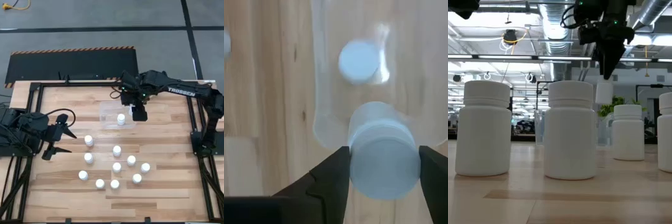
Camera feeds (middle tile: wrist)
the pill bottle at x=382, y=154 distance from fingertips:
0.8 cm
